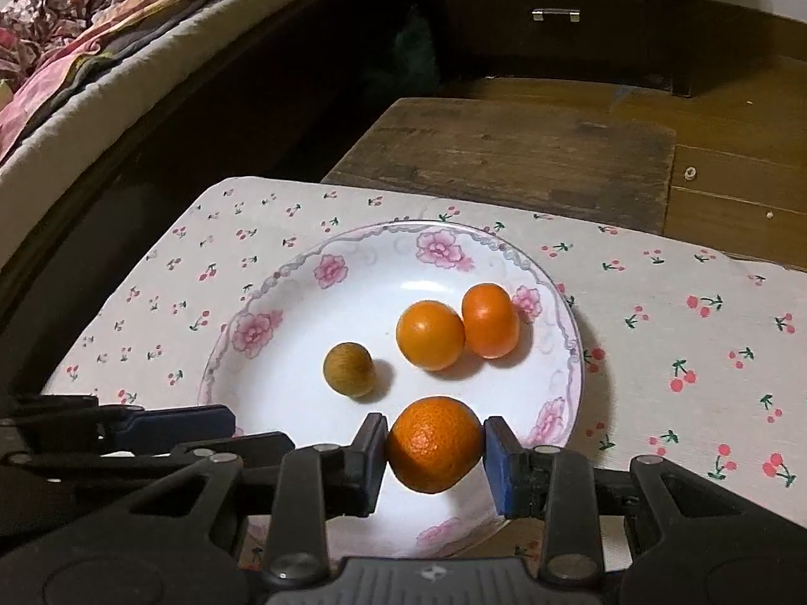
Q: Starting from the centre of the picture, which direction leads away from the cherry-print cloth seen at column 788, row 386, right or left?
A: Left
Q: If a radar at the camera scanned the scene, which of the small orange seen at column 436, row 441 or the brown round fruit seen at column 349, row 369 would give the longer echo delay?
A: The brown round fruit
